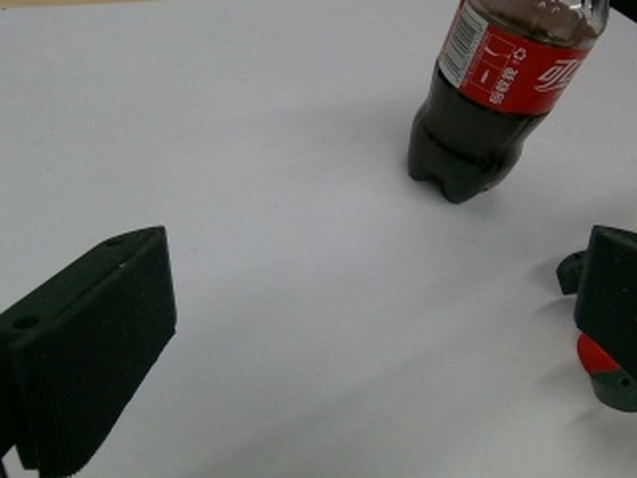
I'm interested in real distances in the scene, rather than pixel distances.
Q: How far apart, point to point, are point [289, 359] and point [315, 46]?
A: approximately 0.243 metres
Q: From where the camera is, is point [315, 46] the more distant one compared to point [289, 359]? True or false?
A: true
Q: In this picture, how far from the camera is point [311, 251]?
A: approximately 0.209 metres
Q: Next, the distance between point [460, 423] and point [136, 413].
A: approximately 0.122 metres
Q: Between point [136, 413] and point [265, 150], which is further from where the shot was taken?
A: point [265, 150]
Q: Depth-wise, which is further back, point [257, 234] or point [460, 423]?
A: point [257, 234]
